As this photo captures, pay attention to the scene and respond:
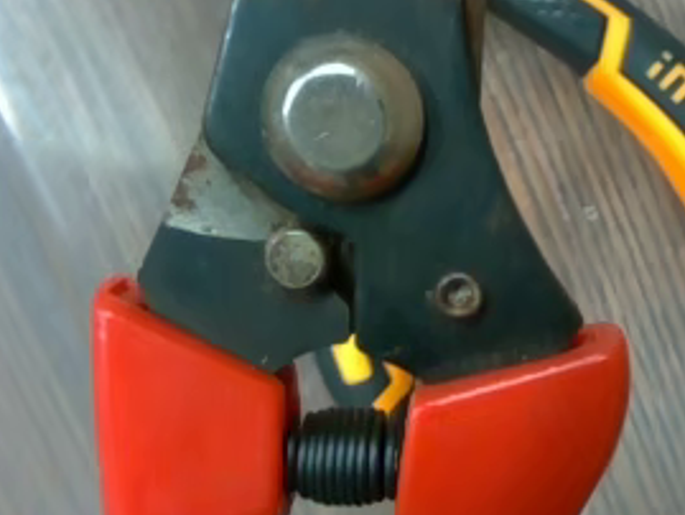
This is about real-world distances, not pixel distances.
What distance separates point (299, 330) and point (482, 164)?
0.023 m

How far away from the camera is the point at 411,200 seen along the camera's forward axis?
0.241 feet

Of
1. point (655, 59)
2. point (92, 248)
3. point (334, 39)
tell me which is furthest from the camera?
point (92, 248)

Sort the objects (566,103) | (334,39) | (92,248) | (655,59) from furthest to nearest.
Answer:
(92,248) > (566,103) > (655,59) > (334,39)

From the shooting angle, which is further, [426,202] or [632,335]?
[632,335]

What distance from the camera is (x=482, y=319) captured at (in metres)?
0.076

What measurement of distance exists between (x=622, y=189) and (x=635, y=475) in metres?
0.059

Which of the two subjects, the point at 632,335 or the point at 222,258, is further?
the point at 632,335

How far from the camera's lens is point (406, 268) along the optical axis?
75mm

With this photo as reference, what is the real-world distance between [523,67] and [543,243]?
0.111 ft

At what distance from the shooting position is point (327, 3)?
0.070 meters

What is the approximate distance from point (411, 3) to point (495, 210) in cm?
1.9

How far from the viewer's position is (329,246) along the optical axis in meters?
0.077

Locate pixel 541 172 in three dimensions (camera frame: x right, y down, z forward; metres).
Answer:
(0.039, -0.017, 0.156)

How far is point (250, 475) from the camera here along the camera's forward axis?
8.1 centimetres

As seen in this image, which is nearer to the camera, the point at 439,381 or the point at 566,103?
the point at 439,381

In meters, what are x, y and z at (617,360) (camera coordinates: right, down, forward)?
(0.026, 0.010, 0.076)

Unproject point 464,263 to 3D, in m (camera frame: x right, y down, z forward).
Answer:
(0.011, 0.001, 0.075)

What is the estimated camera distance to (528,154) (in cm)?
15.6

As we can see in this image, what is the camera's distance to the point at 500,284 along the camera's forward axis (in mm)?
75

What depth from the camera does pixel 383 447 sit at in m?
0.081

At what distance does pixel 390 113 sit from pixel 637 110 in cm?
7.7
